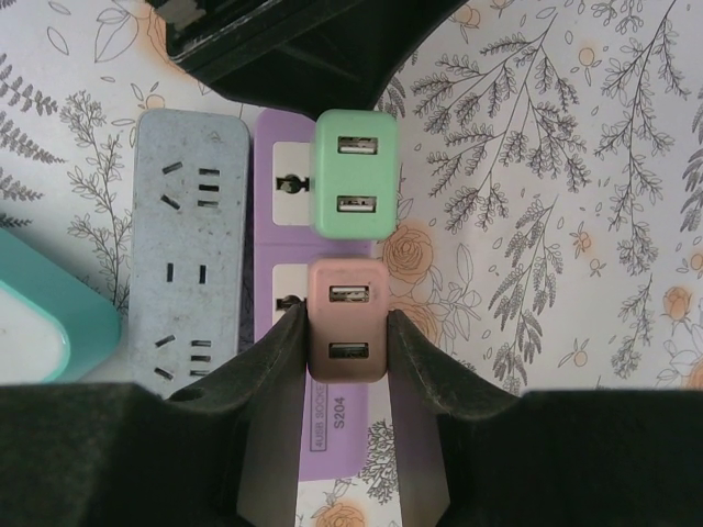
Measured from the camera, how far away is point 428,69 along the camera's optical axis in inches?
8.32

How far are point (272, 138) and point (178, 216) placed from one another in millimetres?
49

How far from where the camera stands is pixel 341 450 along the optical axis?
0.185m

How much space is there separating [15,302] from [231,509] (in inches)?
5.33

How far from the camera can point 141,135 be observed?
0.169 m

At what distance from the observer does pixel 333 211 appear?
134mm

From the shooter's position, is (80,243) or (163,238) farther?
(80,243)

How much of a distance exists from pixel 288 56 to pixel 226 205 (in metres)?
0.072

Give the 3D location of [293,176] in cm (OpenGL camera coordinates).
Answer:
(-2.4, 3.5, -17.6)

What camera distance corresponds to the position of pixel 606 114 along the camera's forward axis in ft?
0.748

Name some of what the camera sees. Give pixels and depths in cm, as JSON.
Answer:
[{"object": "purple strip", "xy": [264, 236], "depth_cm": 17.6}, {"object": "pink plug", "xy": [347, 294], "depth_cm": 13.5}]

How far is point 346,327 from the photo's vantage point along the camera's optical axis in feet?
0.445

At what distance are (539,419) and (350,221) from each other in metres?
0.105

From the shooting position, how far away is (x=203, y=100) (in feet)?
0.645

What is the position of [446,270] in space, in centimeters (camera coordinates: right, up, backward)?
(4.7, -0.5, -22.1)

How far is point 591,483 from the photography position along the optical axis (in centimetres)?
3.0

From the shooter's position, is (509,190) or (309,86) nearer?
(309,86)
